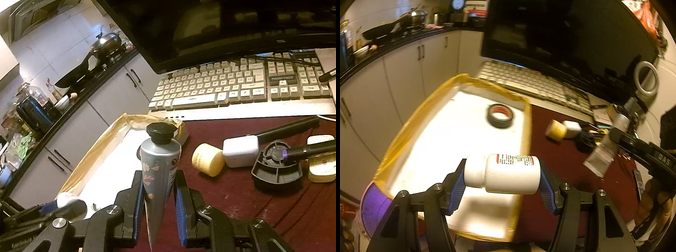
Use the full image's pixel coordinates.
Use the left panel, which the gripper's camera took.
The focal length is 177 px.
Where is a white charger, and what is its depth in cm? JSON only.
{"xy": [241, 151], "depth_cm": 19.1}
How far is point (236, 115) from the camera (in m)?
0.275
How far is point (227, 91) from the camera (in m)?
0.299
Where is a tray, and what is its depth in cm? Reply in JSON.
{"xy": [109, 138], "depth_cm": 39.1}
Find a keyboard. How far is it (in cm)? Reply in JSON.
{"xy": [235, 84], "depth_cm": 29.9}
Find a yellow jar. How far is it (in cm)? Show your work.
Pixel: (208, 159)
Opposite edges: (202, 172), (215, 146)
Apparent span = √((215 - 202)² + (172 - 146)²) = 29 px
True span ≈ 3.7 cm
Distance from the camera = focal length × true span / apparent span = 177 × 3.7 / 29 = 22.6 cm
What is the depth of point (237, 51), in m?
0.317
